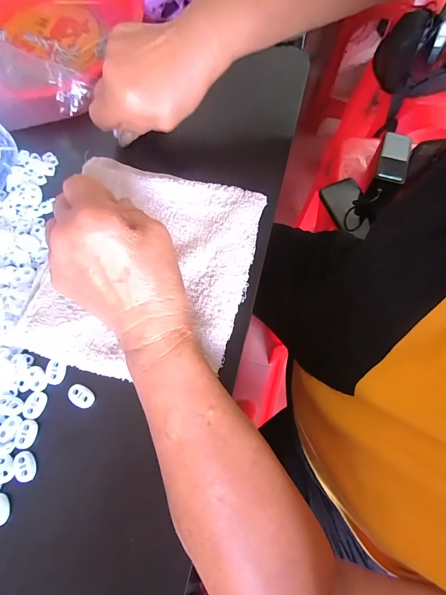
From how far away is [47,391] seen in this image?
0.255 m

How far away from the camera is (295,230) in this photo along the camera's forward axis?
0.572 m

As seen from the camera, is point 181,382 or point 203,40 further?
point 203,40

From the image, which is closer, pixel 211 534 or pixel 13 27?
pixel 211 534

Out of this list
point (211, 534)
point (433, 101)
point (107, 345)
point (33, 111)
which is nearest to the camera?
point (211, 534)

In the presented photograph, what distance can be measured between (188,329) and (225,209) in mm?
131

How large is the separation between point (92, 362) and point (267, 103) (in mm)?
366

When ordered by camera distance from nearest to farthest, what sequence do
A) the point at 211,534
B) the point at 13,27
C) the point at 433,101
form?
the point at 211,534 < the point at 13,27 < the point at 433,101

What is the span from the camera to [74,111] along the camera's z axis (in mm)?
369

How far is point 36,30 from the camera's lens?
43.4 cm

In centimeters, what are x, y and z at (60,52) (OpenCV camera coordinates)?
(-19.0, -27.5, 41.5)

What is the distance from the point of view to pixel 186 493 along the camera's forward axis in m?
0.180

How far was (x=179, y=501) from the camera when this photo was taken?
18.2cm

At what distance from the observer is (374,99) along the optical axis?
110.4 cm

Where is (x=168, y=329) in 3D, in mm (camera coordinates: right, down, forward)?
(-36, 25, 204)

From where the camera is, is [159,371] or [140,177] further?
[140,177]

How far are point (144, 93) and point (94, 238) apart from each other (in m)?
0.177

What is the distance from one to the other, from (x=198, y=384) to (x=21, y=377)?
168 millimetres

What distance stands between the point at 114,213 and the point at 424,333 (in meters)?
0.197

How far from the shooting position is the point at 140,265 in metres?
0.196

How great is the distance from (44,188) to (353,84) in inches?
55.47

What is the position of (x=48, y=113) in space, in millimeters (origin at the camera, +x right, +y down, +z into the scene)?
(-185, -185, 364)

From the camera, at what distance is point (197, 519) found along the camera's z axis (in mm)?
174
